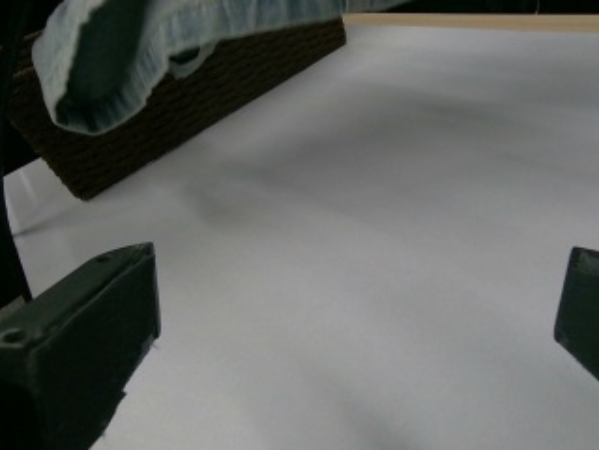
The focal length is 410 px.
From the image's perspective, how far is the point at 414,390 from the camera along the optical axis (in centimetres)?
17.8

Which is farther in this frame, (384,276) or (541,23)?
(541,23)

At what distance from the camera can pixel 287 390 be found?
0.648ft

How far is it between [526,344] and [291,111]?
1.063 ft

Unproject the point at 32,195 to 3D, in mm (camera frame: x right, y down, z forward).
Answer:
(-297, -32, 463)

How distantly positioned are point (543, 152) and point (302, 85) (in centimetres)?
28.4

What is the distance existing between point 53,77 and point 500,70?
1.156 ft

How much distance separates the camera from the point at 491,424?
0.519 feet

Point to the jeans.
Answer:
(133,45)

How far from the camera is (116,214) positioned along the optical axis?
1.236 feet

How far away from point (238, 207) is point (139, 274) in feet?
0.821

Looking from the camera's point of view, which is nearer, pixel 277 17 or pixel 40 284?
pixel 277 17

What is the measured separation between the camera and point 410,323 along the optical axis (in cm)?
20.3

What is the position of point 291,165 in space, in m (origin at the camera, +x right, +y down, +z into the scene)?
(-0.007, -0.050, 0.349)

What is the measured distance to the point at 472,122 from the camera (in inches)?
12.37

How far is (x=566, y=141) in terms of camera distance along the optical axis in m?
0.265

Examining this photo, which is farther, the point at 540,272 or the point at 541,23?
the point at 541,23

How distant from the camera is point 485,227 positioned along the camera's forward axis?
233 millimetres
